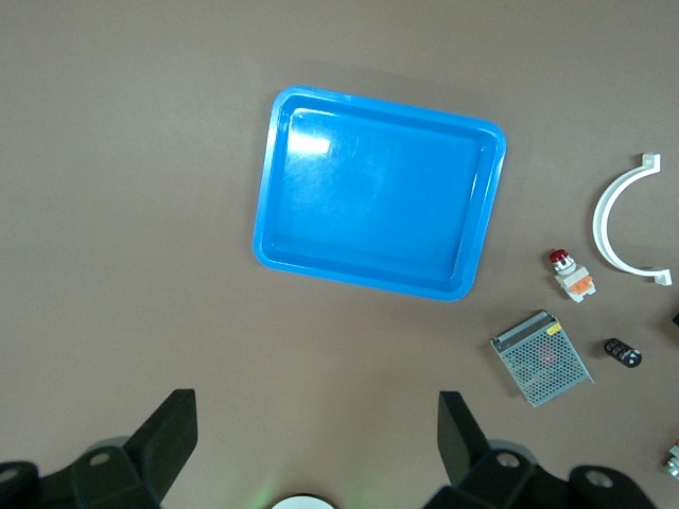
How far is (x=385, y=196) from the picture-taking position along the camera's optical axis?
0.62m

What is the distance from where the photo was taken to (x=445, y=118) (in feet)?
1.86

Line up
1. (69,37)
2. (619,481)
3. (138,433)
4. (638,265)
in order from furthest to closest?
1. (638,265)
2. (69,37)
3. (138,433)
4. (619,481)

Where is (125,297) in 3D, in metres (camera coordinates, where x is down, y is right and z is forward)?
(0.062, -0.351, 0.661)

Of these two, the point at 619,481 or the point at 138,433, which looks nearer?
the point at 619,481

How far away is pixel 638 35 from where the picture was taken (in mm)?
570

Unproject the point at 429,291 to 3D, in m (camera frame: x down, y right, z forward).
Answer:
(0.048, 0.129, 0.616)

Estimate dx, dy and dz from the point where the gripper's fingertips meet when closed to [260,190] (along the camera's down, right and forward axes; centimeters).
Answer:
(-16.2, -10.9, 43.2)

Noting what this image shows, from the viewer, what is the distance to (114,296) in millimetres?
661

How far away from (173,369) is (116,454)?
0.63 metres

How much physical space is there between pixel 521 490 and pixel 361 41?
0.60 m

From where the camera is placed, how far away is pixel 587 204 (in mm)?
616

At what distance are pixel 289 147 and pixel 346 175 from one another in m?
0.09

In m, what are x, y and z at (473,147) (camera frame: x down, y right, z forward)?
(-0.164, 0.192, 0.603)

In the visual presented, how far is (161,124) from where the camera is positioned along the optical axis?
1.992 feet

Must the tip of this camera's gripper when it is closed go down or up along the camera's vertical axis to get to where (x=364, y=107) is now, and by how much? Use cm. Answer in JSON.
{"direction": "up", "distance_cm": 27.1}

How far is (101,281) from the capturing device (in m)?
0.66

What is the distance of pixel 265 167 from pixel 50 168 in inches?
13.33

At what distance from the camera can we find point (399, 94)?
0.59m

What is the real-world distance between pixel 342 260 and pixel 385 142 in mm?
188

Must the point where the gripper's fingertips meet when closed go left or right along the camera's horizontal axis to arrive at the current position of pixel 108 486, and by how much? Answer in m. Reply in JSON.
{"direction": "left", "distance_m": 0.042}

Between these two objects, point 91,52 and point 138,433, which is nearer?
point 138,433

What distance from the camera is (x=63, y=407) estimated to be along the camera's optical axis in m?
0.70

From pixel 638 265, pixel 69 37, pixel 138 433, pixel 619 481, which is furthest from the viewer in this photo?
pixel 638 265

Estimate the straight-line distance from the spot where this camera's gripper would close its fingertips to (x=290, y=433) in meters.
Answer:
0.59

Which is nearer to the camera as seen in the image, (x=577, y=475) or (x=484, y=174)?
(x=577, y=475)

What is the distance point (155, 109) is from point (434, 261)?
47.6 cm
